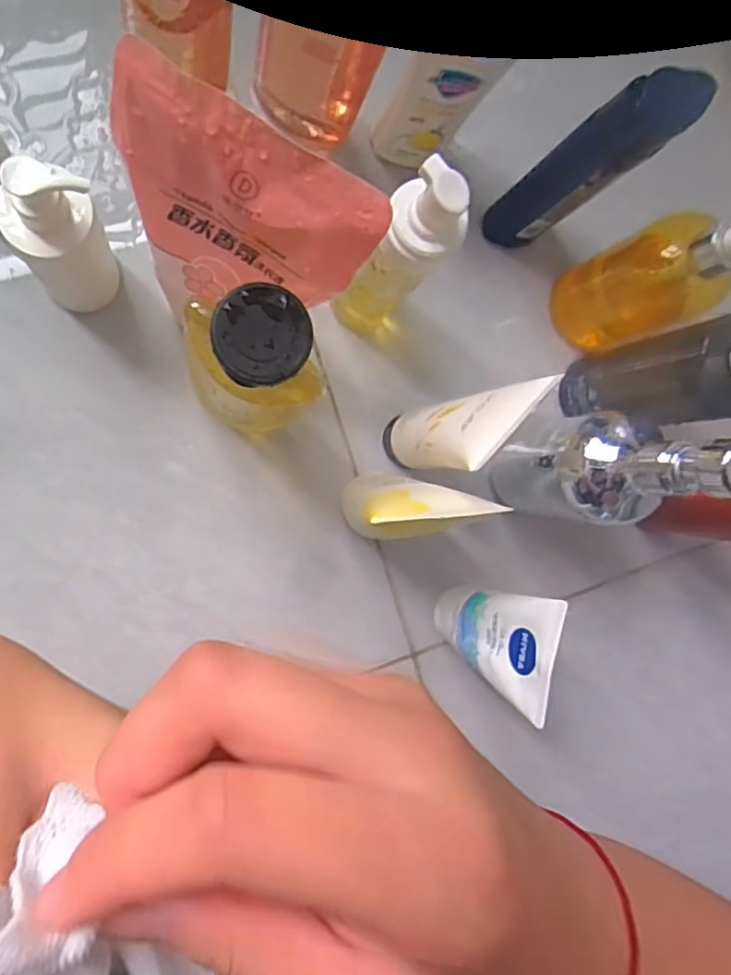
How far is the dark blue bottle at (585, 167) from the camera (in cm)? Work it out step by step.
Edge pixels: (486, 240), (706, 71)
Physical size ≈ 18.4 cm
Apparent size = √((706 - 486)² + (240 - 71)²) = 277 px
Focal length ≈ 620 px
Distance from the camera = focal length · physical size / apparent size = 620 · 18.4 / 277 = 41.2 cm
